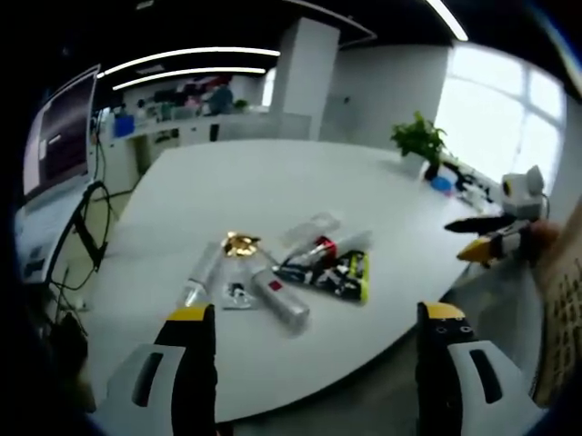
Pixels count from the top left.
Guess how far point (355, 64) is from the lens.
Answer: 7.8 feet
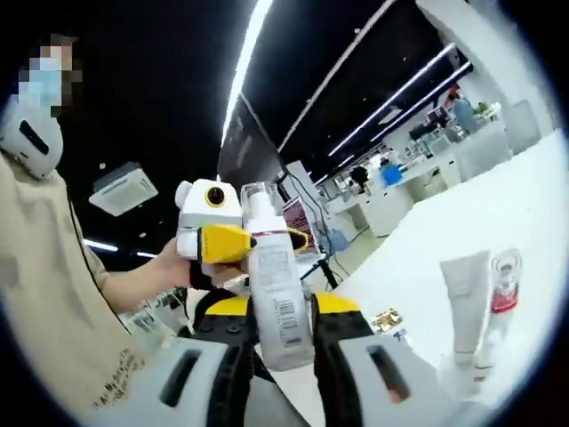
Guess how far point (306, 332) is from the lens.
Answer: 0.3 feet
